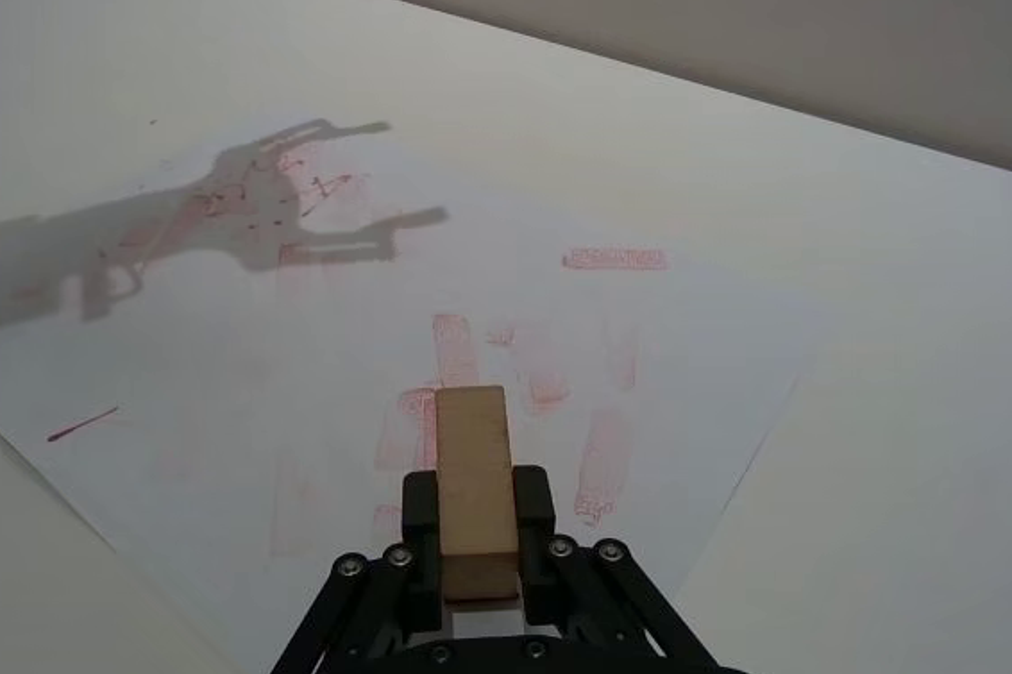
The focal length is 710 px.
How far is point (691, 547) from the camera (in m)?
0.18
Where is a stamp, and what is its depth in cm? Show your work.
Pixel: (472, 458)
Endpoints: (436, 497), (514, 492)
Size in the image = sqrt((514 - 436)^2 + (497 - 492)^2) = 78 px
Real size ≈ 1.8 cm
Distance = focal length * real size / size in the image = 710 * 1.8 / 78 = 16.4 cm
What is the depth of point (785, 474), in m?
0.19
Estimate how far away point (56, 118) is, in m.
0.38
